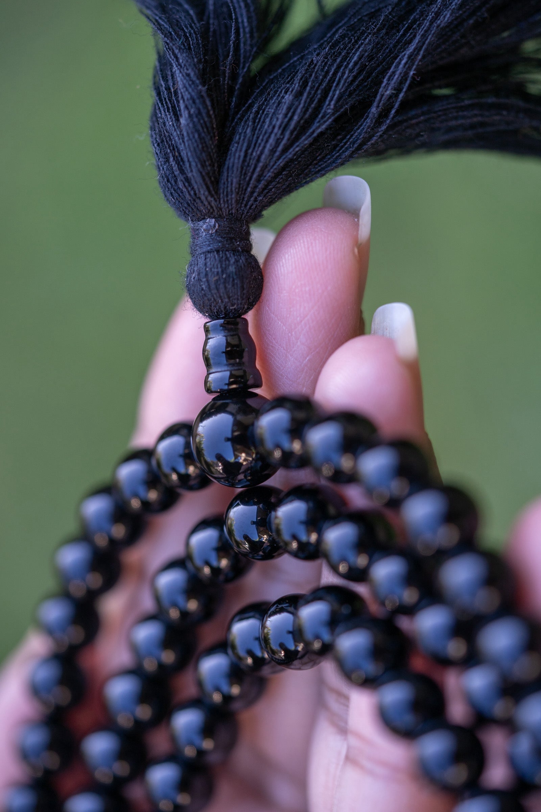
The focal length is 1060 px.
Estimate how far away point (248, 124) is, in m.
0.125
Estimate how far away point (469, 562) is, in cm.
10.5
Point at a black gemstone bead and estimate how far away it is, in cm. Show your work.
Pixel: (230, 441)
Edge pixels: (222, 395), (238, 487)
Span in pixels = √((238 - 222)² + (487 - 395)²) = 93 px
Physical span ≈ 1.1 cm
Depth = focal length · physical span / span in pixels = 1060 · 1.1 / 93 = 12.5 cm
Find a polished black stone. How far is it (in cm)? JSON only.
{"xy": [439, 519], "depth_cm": 10.7}
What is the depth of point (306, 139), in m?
0.124
